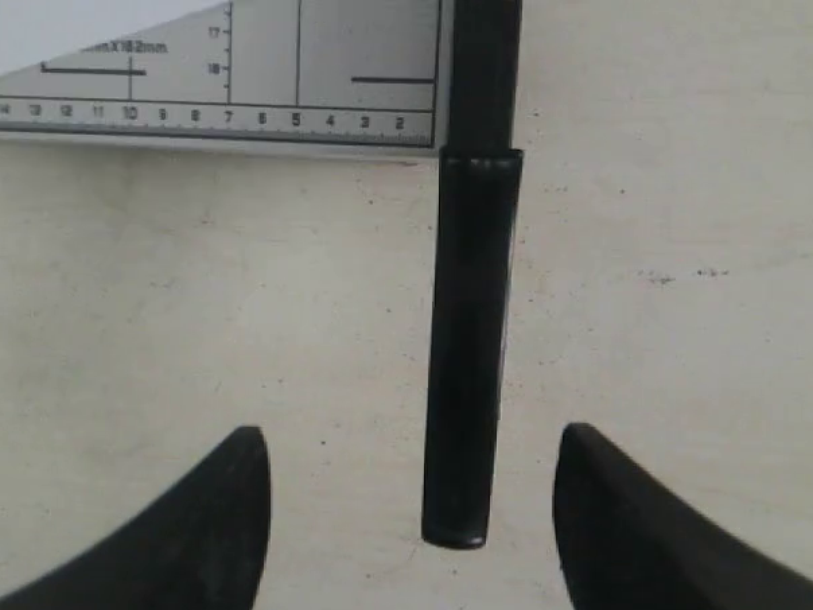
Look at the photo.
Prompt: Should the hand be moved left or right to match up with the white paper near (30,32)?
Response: left

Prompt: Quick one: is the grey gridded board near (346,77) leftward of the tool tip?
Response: yes

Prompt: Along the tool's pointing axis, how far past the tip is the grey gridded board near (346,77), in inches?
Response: 3.7 inches

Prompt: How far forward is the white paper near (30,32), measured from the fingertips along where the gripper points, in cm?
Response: 11.0 centimeters

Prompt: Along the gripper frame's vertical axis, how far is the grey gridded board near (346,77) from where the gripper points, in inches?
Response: 2.5 inches up

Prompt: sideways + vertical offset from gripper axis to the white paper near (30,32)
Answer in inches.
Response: 4.4 inches left, 3.0 inches up

